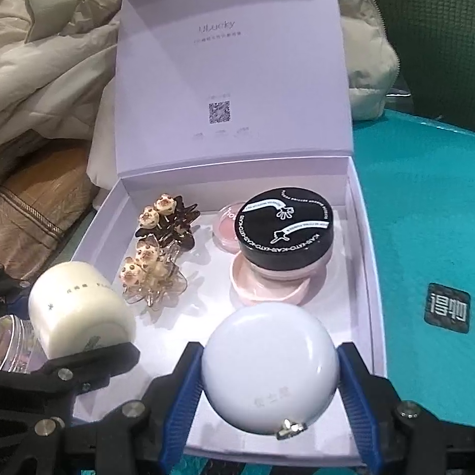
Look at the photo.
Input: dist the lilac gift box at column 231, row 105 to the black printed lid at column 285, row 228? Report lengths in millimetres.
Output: 131 mm.
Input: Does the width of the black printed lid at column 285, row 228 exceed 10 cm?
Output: No.
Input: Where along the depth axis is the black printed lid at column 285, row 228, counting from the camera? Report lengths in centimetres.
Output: 20.7 cm.
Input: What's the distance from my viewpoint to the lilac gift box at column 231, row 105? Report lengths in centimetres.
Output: 24.8 cm.
